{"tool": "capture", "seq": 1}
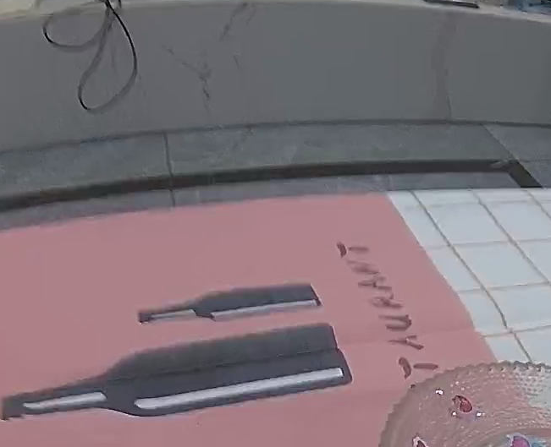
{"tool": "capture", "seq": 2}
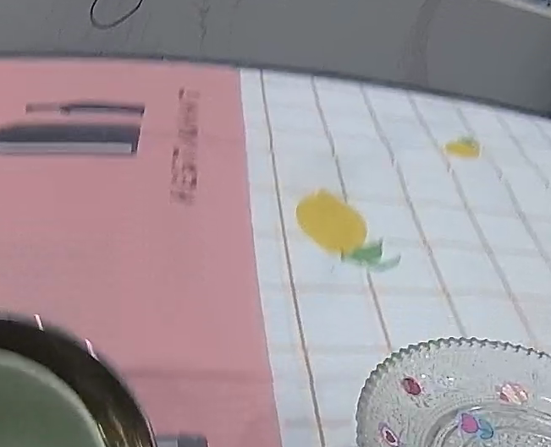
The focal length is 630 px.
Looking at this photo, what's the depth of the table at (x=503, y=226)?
approximately 47 centimeters
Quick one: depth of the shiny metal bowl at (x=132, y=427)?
approximately 18 centimeters
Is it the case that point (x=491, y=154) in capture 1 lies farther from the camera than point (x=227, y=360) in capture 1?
yes
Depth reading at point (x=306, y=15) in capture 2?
approximately 154 centimeters
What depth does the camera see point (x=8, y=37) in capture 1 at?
approximately 120 centimeters
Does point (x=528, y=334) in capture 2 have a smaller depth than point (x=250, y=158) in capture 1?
yes
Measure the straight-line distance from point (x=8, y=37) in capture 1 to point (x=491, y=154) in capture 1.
approximately 112 centimeters
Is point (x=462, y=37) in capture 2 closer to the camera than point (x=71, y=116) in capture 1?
no
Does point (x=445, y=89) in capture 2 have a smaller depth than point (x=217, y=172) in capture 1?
no
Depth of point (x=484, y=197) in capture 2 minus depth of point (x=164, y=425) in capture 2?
approximately 21 centimeters
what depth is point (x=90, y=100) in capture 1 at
approximately 132 centimeters
